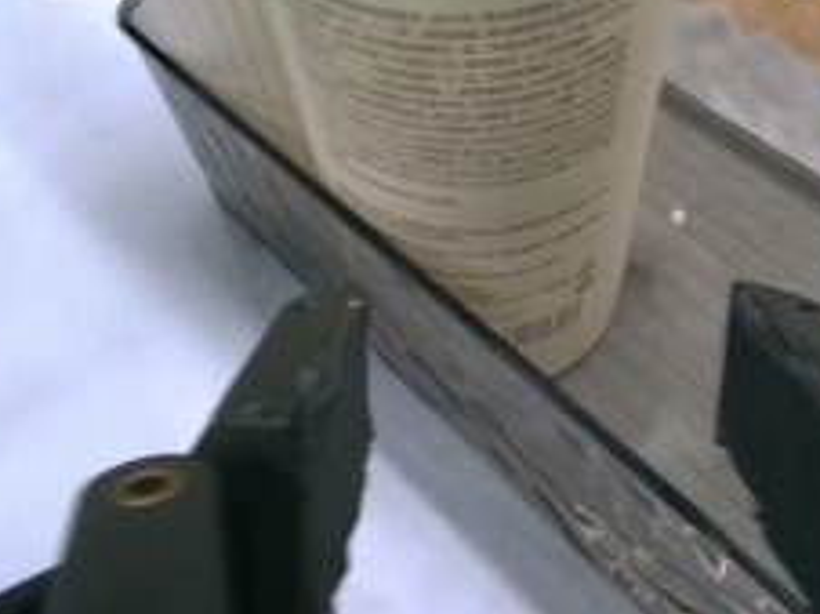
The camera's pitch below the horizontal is 58 deg.
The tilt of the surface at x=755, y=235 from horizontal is 2 deg.
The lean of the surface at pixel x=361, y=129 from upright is 0 deg.
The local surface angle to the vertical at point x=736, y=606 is 1 deg.
